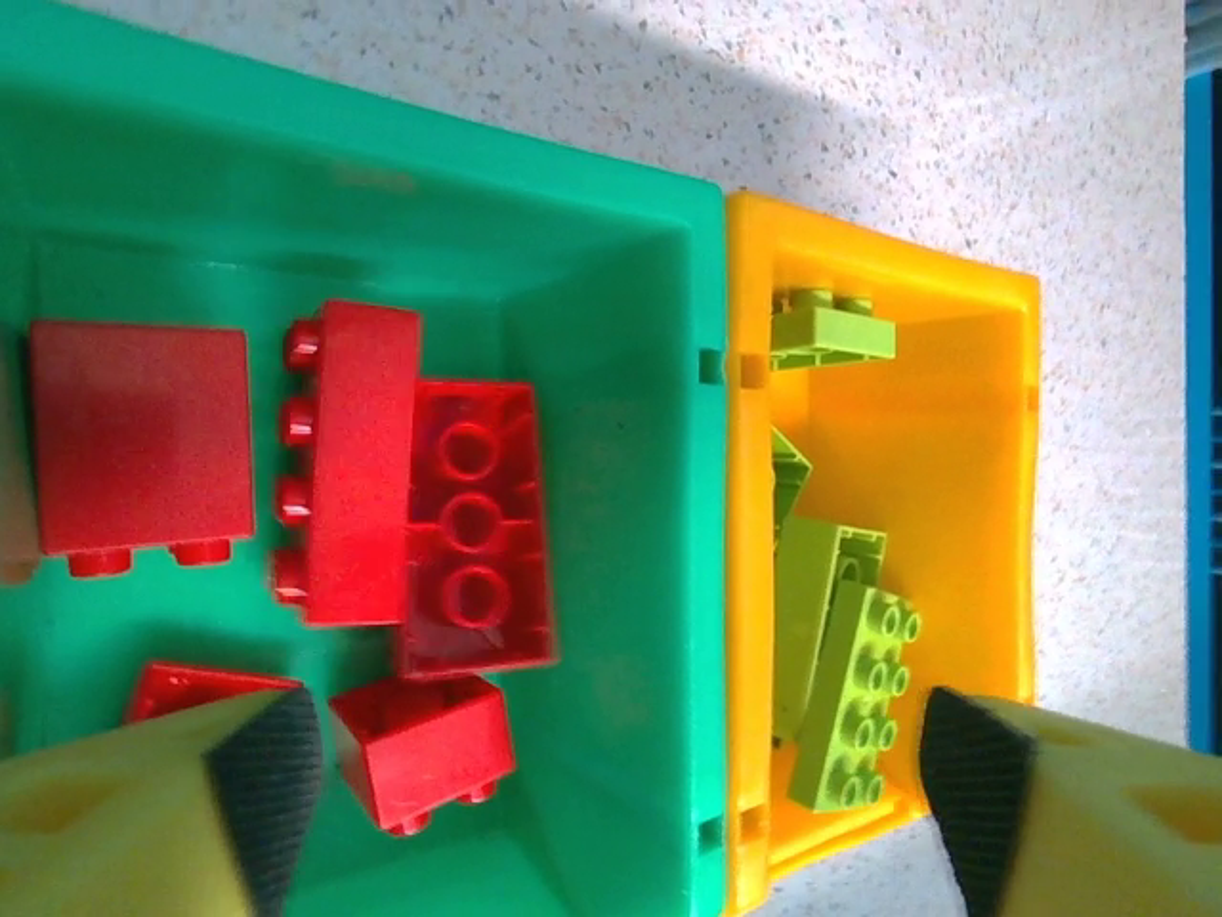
the red lego at pixel 142,405 z-depth = 13 cm.
line length the red lego at pixel 142,405 to the light green lego at pixel 846,730 = 19 cm.
length (the light green lego at pixel 846,730) = 6 cm.
